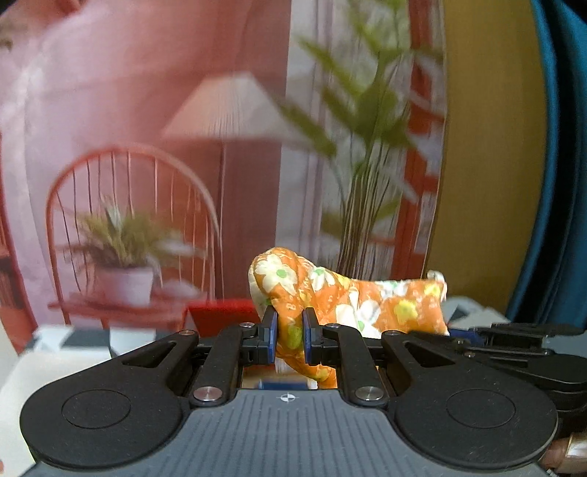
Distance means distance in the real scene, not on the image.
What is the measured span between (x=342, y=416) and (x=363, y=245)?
0.583m

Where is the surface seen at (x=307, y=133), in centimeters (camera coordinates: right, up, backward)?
(3.6, 22.2, -49.9)

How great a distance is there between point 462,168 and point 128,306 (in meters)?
0.862

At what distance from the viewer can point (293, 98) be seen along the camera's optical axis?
1.529 ft

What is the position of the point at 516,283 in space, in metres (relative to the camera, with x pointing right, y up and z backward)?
(0.625, -0.096, -0.559)

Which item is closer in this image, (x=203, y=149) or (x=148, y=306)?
(x=203, y=149)

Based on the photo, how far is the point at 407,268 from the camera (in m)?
0.659

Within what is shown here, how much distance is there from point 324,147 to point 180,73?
1.037 feet

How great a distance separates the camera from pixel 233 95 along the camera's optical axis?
17.38 inches

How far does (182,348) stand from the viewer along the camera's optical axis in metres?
0.082

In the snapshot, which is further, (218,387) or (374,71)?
(374,71)

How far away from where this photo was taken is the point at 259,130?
1.569 feet

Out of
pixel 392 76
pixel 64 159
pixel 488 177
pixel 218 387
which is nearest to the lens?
pixel 218 387

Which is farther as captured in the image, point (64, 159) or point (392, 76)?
point (392, 76)

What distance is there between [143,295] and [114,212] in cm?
19.5

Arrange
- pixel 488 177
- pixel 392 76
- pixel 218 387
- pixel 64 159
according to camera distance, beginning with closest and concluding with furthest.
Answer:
pixel 218 387 → pixel 64 159 → pixel 392 76 → pixel 488 177

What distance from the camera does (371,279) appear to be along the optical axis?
64.8 cm

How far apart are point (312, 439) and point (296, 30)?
23.21 inches

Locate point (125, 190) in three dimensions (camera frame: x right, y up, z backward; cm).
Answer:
(-31.8, 11.3, -46.0)

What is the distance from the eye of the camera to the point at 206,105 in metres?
0.439

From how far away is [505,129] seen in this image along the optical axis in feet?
1.554

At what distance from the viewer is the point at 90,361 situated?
0.335 metres

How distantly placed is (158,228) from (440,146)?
2.166 feet
